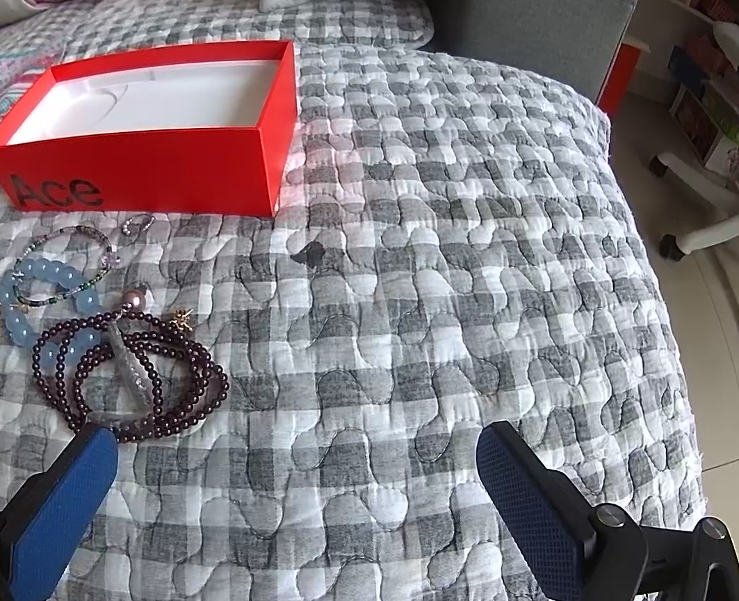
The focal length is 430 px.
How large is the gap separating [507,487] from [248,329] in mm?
126

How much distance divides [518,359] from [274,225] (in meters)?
0.133

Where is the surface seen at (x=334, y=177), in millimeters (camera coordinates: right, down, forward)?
(-19, -68, 231)

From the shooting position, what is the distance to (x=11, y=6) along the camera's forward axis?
1.463 ft

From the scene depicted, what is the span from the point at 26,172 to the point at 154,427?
0.549ft

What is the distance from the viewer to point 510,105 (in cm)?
28.8

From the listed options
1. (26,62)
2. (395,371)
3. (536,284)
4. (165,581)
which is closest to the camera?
(165,581)

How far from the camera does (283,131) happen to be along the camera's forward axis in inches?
8.53

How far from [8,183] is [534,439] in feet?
1.023

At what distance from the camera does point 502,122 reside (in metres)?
0.276

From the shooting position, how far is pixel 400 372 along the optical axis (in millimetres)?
174

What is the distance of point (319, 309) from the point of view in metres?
0.185

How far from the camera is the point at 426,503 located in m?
0.145

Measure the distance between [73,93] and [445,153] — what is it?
251 mm

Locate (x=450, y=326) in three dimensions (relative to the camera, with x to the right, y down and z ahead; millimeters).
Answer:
(36, 11, 187)

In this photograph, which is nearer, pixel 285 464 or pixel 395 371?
pixel 285 464

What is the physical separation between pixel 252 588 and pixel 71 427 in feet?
0.327

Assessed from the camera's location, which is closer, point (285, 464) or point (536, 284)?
point (285, 464)

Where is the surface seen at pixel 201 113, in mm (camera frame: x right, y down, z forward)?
(-88, -103, 204)

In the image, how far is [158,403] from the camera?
151 mm

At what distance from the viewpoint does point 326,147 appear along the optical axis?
24.4 cm

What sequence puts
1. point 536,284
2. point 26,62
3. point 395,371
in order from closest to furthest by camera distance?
1. point 395,371
2. point 536,284
3. point 26,62

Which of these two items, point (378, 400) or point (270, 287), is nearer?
point (378, 400)
